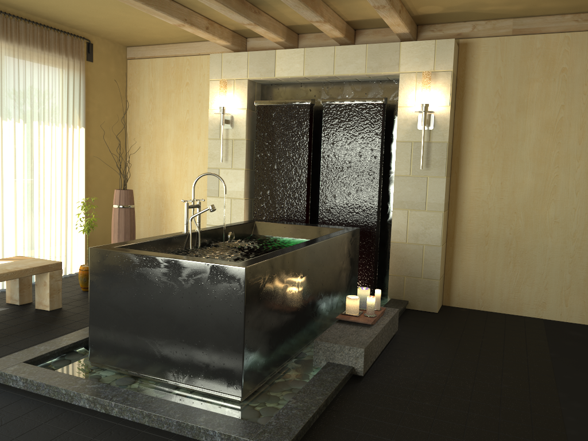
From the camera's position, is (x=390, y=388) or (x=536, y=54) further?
(x=536, y=54)

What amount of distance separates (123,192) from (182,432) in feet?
11.0

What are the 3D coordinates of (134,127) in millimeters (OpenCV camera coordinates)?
(-1958, -1047, 6233)

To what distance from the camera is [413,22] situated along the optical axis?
15.2 ft

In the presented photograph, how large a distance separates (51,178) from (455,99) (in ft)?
13.5

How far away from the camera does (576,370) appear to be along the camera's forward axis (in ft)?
11.1

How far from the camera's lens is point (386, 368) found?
3.28 m

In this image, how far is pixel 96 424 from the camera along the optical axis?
2465 millimetres

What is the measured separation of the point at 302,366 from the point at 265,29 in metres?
3.02

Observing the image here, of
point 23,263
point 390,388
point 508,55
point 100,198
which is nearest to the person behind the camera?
point 390,388

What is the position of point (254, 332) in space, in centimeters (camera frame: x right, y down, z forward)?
(-21, 65, 277)

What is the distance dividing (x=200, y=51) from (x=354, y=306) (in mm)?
3623

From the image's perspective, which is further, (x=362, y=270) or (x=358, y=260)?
(x=362, y=270)

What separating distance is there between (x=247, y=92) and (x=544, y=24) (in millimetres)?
2796

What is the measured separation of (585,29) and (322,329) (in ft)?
10.9

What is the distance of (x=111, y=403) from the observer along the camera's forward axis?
8.30ft

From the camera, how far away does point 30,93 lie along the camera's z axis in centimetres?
498

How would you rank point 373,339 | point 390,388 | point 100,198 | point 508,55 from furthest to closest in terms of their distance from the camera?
point 100,198 → point 508,55 → point 373,339 → point 390,388

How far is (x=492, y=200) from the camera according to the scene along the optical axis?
4672 mm

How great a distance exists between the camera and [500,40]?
455cm

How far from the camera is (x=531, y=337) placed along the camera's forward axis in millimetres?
4030

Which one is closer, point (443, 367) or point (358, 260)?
point (443, 367)

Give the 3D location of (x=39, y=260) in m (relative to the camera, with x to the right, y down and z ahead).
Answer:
(-2.17, 0.41, 4.33)
